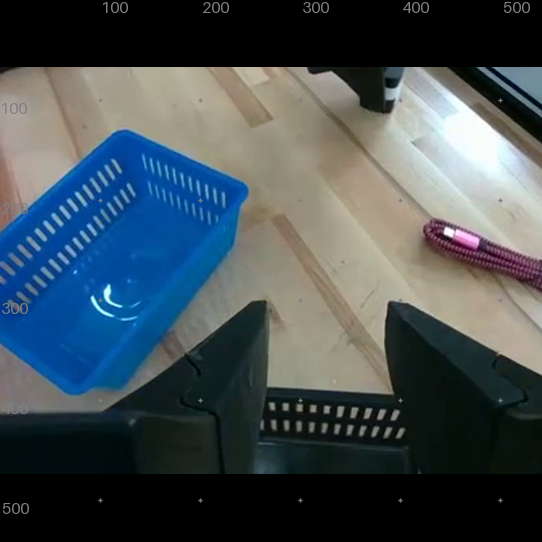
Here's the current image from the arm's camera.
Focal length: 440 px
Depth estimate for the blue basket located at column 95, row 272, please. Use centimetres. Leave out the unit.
31.1
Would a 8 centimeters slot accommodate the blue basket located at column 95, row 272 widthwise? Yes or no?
No
